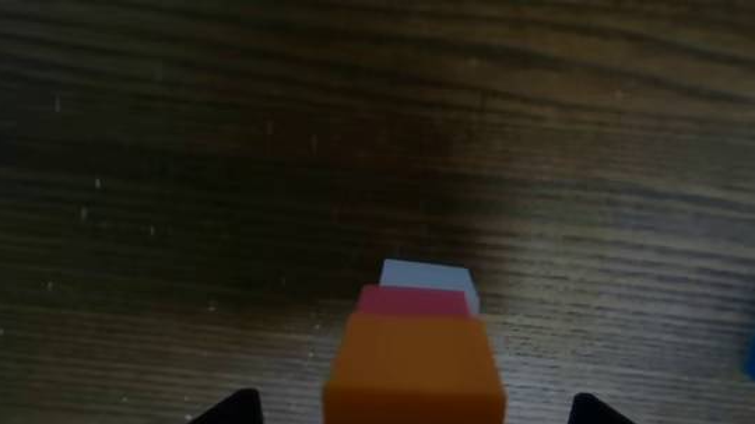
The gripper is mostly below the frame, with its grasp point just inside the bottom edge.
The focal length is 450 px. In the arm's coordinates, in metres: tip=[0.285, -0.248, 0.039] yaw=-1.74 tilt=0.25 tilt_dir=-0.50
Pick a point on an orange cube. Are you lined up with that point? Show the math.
Orange cube: pixel (413, 419)
Going straight down, the gripper lands at: (408, 330)
Gap right in the picture: about 0.001 m
Gap up in the picture: about 0.020 m, ignoring height (the point only appears below the landing spot because of the viewpoint)
Picture right, in the arm's axes = (cos(yaw), sin(yaw)) = (cos(-1.74), sin(-1.74)) = (-0.168, -0.986)
Picture up, in the arm's axes = (-sin(yaw), cos(yaw)) = (0.986, -0.168)
Move = gap right * picture right + gap up * picture up = 0.001 * (-0.168, -0.986) + 0.020 * (0.986, -0.168) = (0.020, -0.004) m
Target = tip + move = (0.285, -0.248) + (0.020, -0.004) = (0.305, -0.252) m
Distance to move = sqrt(0.020^2 + (-0.004)^2) = 0.02040 m
Lined up (within 0.02 m)? 0.02040 >= 0.02, so no
